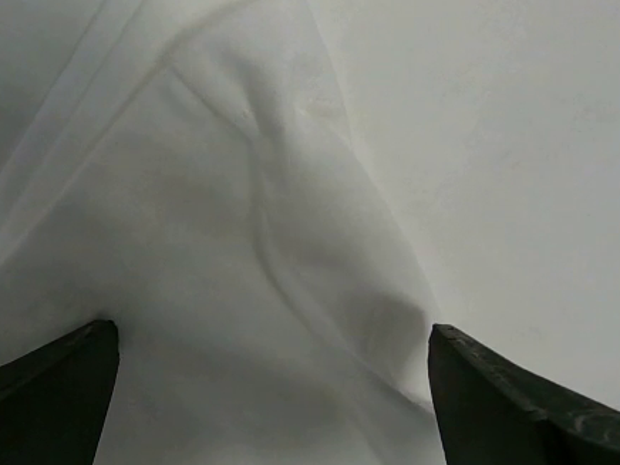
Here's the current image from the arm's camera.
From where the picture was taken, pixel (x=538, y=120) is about 6.2 inches away.
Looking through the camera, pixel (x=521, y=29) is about 5.8 inches away.
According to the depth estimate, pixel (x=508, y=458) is 3.6 inches from the camera.
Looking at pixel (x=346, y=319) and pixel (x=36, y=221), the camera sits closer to pixel (x=36, y=221).
